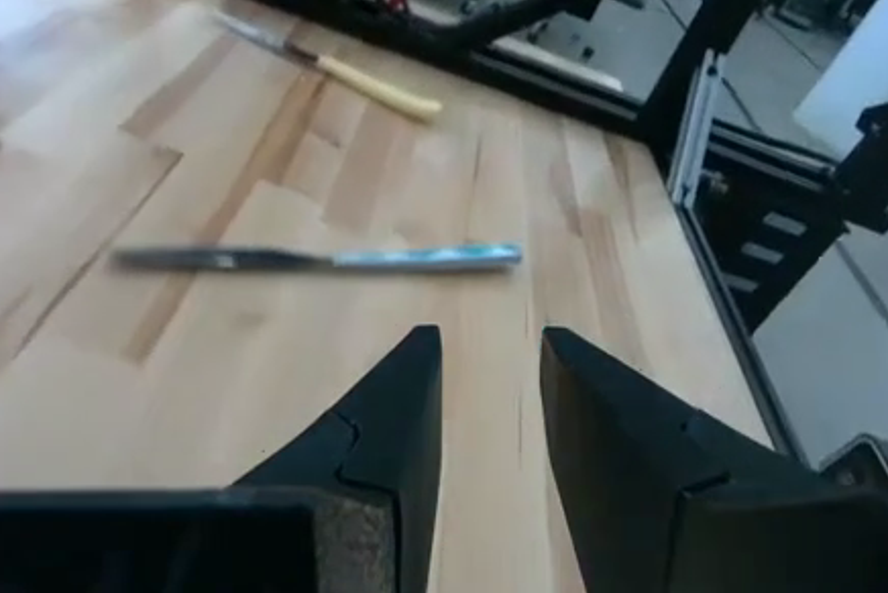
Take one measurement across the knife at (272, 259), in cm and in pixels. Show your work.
Actual size ≈ 22.9 cm
Endpoints: (113, 260), (520, 258)
Size in the image = √((520 - 113)² + (260 - 258)²) = 407 px
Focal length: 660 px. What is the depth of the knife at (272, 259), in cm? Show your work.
Distance = focal length · actual size / size in the image = 660 · 22.9 / 407 = 37.1 cm
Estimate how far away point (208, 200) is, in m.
0.365
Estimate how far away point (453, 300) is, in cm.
37.1
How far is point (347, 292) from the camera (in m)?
0.345
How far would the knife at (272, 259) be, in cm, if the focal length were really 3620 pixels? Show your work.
Distance = focal length · actual size / size in the image = 3620 · 22.9 / 407 = 203.7 cm
